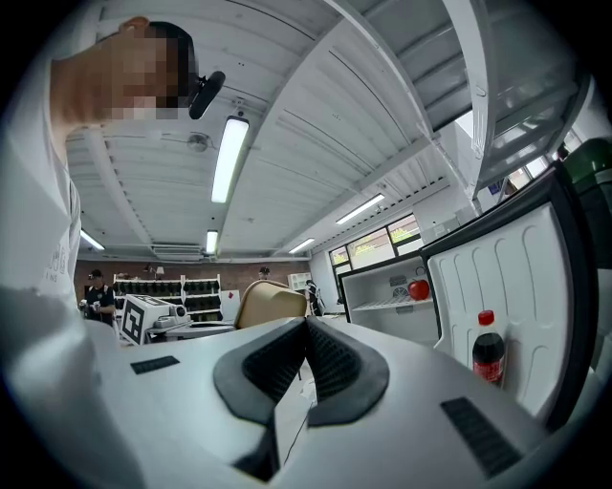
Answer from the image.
camera proximity point <304, 201> vs the fridge at <392, 291>: the fridge at <392, 291>
which nearer point <239, 237> or point <202, 225>: point <202, 225>
measured distance point <210, 255> to the fridge at <392, 291>: 458 cm
point <222, 145> camera distance: 105 cm
